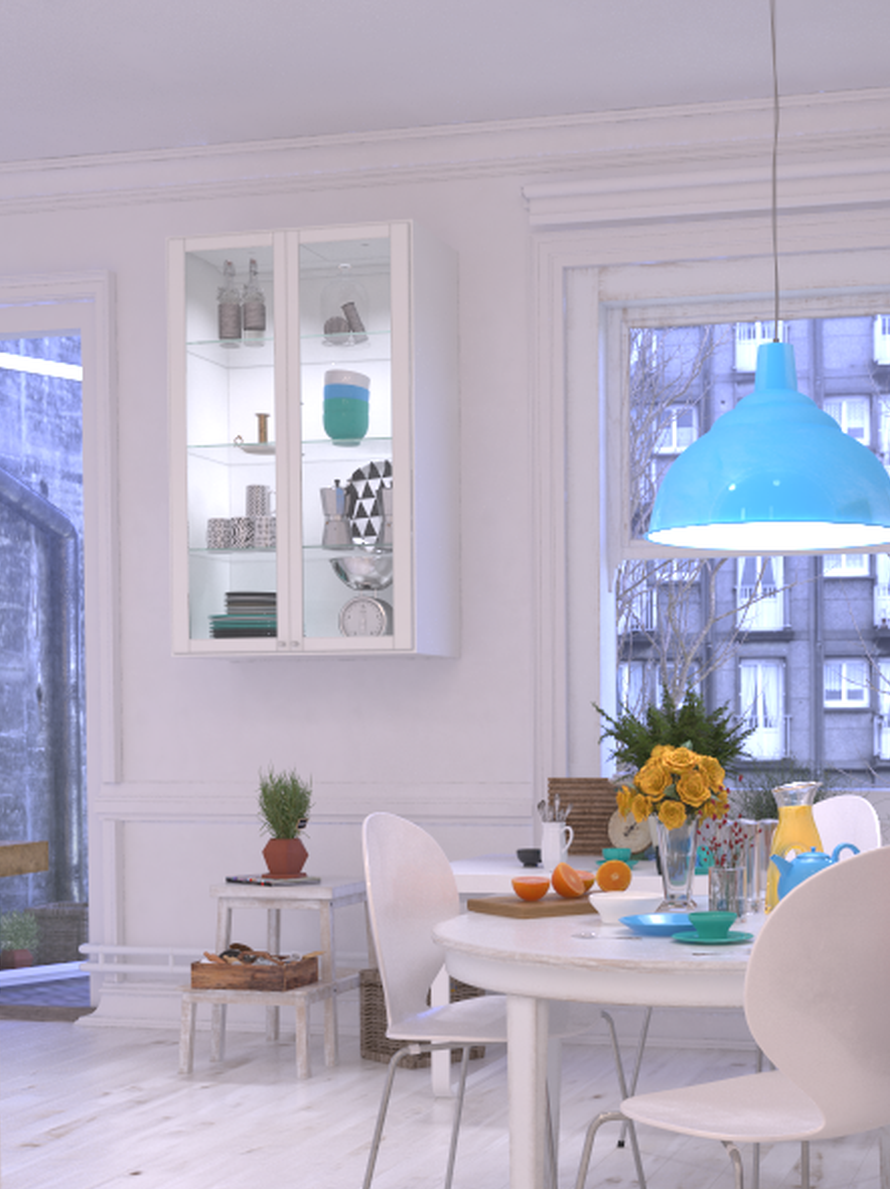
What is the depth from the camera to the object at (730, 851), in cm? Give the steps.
Edge pixels: (732, 788), (737, 914)
True size across the view ≈ 24.5 cm
Size in pixels = √((737 - 732)² + (914 - 788)²) = 126 px
Focal length ≈ 1790 px
Depth = focal length × true size / size in pixels = 1790 × 24.5 / 126 = 348.1 cm
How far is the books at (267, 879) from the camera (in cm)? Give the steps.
Edge pixels: (225, 881), (320, 878)
True size across the view ≈ 29.1 cm
Size in pixels = √((320 - 225)² + (881 - 878)²) = 95 px
Depth = focal length × true size / size in pixels = 1790 × 29.1 / 95 = 548.3 cm
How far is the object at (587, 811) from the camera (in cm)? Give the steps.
Edge pixels: (582, 777), (582, 855)
True size across the view ≈ 23.7 cm
Size in pixels = 855 - 777 = 78 px
Depth = focal length × true size / size in pixels = 1790 × 23.7 / 78 = 543.9 cm
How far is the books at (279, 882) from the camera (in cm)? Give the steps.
Edge pixels: (225, 881), (321, 881)
True size across the view ≈ 29.4 cm
Size in pixels = 321 - 225 = 96 px
Depth = focal length × true size / size in pixels = 1790 × 29.4 / 96 = 548.2 cm
